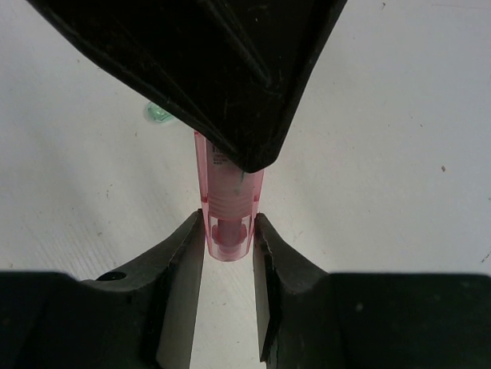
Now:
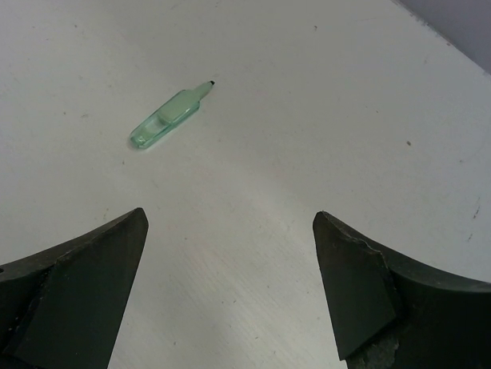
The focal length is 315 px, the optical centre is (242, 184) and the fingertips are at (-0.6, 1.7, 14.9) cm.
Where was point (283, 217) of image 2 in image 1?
[292, 226]
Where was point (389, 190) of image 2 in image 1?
[406, 217]
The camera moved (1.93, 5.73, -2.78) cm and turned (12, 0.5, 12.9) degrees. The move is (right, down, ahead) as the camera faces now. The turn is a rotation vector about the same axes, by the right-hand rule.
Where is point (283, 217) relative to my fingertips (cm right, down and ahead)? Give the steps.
Match in image 1: (292, 226)
Lens distortion: small
Without the rotation = (292, 226) rotated by (-12, -0.5, -12.9) degrees = (308, 283)
Disparity in y = 283 - 217 = 66 px
Pixels from centre = 283 - 184 = 99 px
Depth = (focal length * move down - pixels from centre * move ahead) / disparity = (315 * 5.73 - 99 * (-2.78)) / 66 = (1804.95 - (-275.22)) / 66 = 2080.17 / 66 = 31.5 cm
Right of the camera = (x - centre x) * depth / focal length = (283 - 242) * 31.5 / 315 = 4.1 cm
Down from the camera = (y - centre y) * depth / focal length = (217 - 184) * 31.5 / 315 = 3.3 cm
From the fingertips = (right, down, depth) - fingertips = (4.1, 3.3, 31.5) - (-0.6, 1.7, 14.9) = (4.7, 1.6, 16.6) cm
Is that point where the fingertips would close? no
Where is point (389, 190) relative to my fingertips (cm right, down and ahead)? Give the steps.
Match in image 1: (406, 217)
Lens distortion: small
Without the rotation = (406, 217) rotated by (-12, -0.5, -12.9) degrees = (419, 246)
Disparity in y = 246 - 190 = 56 px
Pixels from centre = 246 - 184 = 62 px
Depth = (focal length * move down - pixels from centre * move ahead) / disparity = (315 * 5.73 - 62 * (-2.78)) / 56 = (1804.95 - (-172.36)) / 56 = 1977.31 / 56 = 35.3 cm
Right of the camera = (x - centre x) * depth / focal length = (389 - 242) * 35.3 / 315 = 16.5 cm
Down from the camera = (y - centre y) * depth / focal length = (190 - 184) * 35.3 / 315 = 0.7 cm
From the fingertips = (right, down, depth) - fingertips = (16.5, 0.7, 35.3) - (-0.6, 1.7, 14.9) = (17.1, -1.0, 20.4) cm
Is that point where the fingertips would close? no
